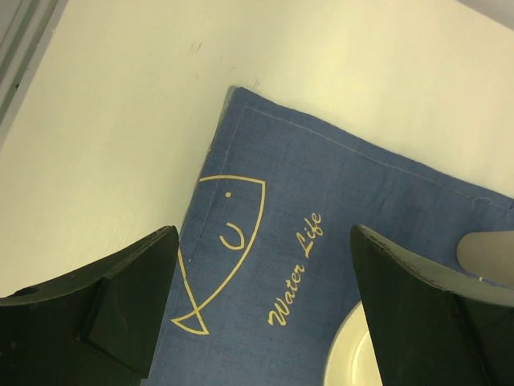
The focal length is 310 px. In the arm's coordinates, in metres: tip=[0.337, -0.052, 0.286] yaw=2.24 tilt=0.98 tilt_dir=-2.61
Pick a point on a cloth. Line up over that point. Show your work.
Cloth: at (321, 201)
Spot straight below the gripper: (222, 228)
Error right in the picture ≈ 0.133 m
Error up in the picture ≈ 0.035 m
Picture right, in the arm's axes = (cos(yaw), sin(yaw)) = (cos(2.24), sin(2.24)) = (-0.620, 0.784)
Picture up, in the arm's axes = (-sin(yaw), cos(yaw)) = (-0.784, -0.620)
Move = error right × picture right + error up × picture up = 0.133 × (-0.620, 0.784) + 0.035 × (-0.784, -0.620) = (-0.110, 0.083) m
Target = tip + move = (0.337, -0.052) + (-0.110, 0.083) = (0.227, 0.031) m
Length of the move = √((-0.110)² + 0.083²) = 0.138 m
Lined up before moving (within 0.02 m)? 0.138 ≥ 0.02, so no
